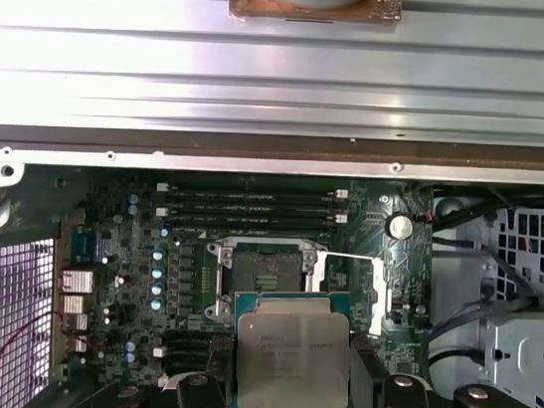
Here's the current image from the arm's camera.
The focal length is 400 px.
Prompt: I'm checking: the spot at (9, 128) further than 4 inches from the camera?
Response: Yes.

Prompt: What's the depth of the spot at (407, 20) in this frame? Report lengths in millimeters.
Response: About 367 millimeters.

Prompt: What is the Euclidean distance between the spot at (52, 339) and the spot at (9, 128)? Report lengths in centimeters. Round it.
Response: About 18 centimeters.

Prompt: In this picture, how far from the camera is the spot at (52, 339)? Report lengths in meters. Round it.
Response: About 0.30 meters.

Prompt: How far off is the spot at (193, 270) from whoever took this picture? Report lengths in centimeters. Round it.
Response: About 34 centimeters.

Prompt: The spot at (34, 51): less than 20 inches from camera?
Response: Yes.

